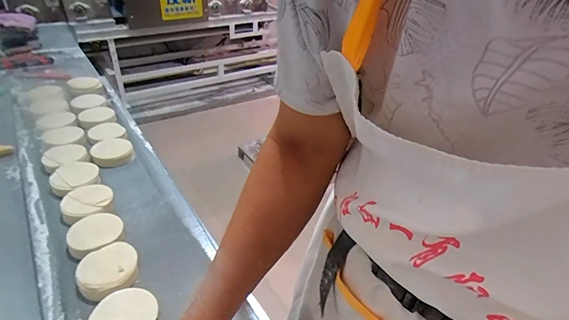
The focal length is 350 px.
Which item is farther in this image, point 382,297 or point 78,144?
point 78,144

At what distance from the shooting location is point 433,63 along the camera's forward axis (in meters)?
0.20

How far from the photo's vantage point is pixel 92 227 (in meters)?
0.63

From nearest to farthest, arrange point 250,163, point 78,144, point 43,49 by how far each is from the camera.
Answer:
point 78,144
point 43,49
point 250,163

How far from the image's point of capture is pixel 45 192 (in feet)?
2.36

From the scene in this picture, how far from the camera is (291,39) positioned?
0.30m

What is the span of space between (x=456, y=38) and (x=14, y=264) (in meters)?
0.76

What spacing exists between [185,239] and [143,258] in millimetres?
84

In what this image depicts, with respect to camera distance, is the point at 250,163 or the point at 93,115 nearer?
the point at 93,115

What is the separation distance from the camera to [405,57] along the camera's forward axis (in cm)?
20.7

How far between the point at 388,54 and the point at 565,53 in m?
0.10

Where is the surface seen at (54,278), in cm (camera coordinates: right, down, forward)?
(-36.8, 18.9, 56.4)

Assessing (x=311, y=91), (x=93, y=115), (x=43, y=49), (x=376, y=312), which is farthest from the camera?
(x=43, y=49)

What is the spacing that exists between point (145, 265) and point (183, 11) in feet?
7.89

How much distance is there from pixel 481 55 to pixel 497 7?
2.3 cm

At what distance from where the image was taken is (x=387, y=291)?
376 mm

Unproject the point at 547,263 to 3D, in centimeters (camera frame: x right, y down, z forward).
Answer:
(14.7, 5.8, 19.6)

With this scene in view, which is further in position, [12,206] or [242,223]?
[12,206]

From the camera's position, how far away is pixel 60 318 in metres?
0.52

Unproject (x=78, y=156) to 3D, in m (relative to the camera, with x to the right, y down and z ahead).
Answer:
(-0.463, -0.008, 0.792)

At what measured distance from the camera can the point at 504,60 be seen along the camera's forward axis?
0.17m

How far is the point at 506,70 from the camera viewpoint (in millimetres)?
166

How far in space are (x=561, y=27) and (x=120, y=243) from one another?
64.5 centimetres
